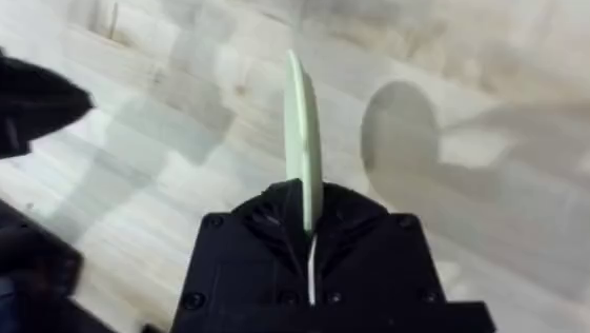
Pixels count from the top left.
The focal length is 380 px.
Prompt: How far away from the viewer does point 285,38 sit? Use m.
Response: 0.403

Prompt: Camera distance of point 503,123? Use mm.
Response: 335

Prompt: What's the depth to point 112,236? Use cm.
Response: 52.1

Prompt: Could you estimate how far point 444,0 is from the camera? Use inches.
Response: 13.5

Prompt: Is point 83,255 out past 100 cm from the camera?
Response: no

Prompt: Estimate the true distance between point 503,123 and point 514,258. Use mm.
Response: 123

